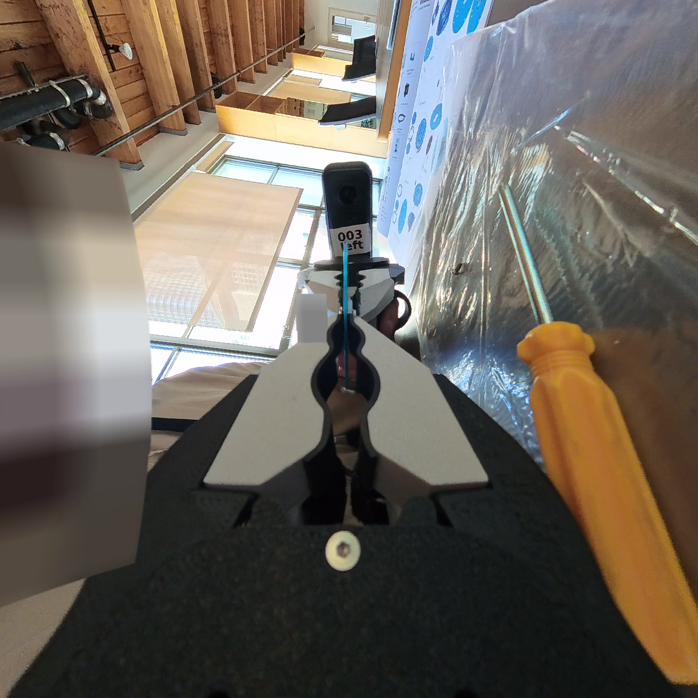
Input: Point (523, 306) and point (482, 207): how much farther off is the second one?
(1) 45 millimeters (2) 7 millimeters (3) 24 millimeters (4) 13 millimeters
Output: (1)
Input: What is the true 3D distance from point (494, 149) to point (108, 683)?
(1) 209 millimeters (2) 435 millimeters
Output: (1)
Input: Say the depth of point (108, 683).
(1) 20 millimeters (2) 11 millimeters (3) 37 millimeters (4) 6 millimeters
Output: (3)
Input: What's the distance to point (212, 41) from the camera position?
(1) 4868 millimeters (2) 12865 millimeters (3) 7913 millimeters
Output: (1)
Input: Which one is closer to the lens, point (68, 10) or point (494, 149), in this image?
(1) point (494, 149) (2) point (68, 10)
Output: (1)
